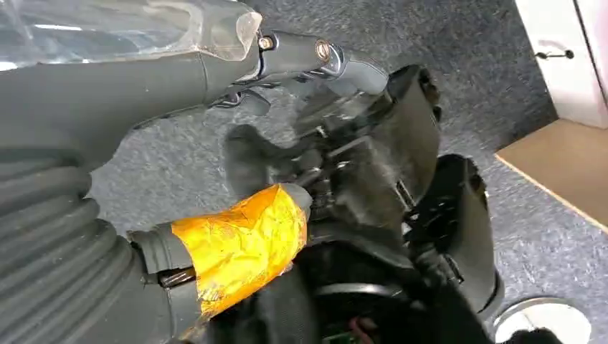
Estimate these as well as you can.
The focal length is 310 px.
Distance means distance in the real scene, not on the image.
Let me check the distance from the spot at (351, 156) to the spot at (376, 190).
Roughly 0.039 meters.
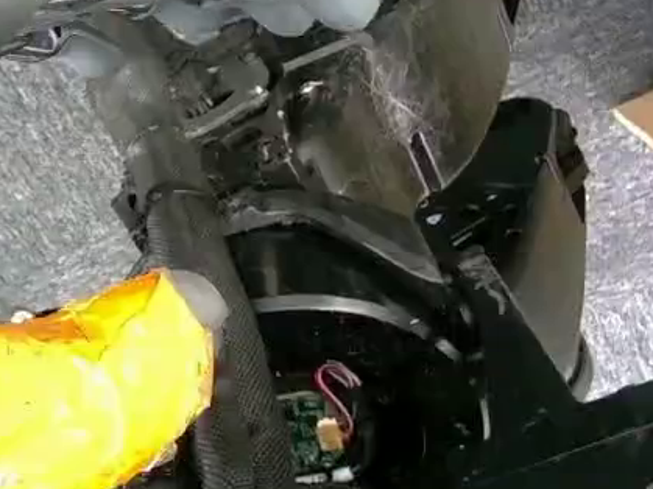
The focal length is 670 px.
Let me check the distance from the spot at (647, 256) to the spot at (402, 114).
Roughly 0.941 meters.
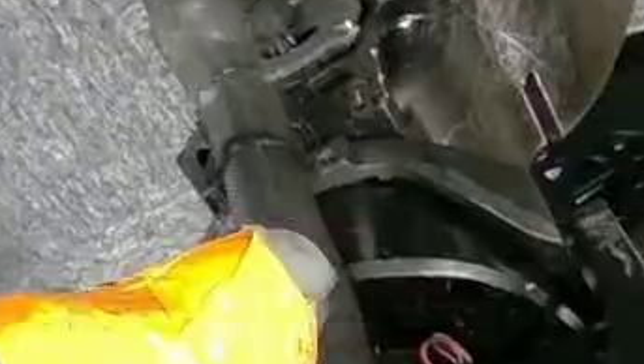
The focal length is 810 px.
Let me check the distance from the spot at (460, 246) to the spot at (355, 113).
Roughly 0.061 meters.
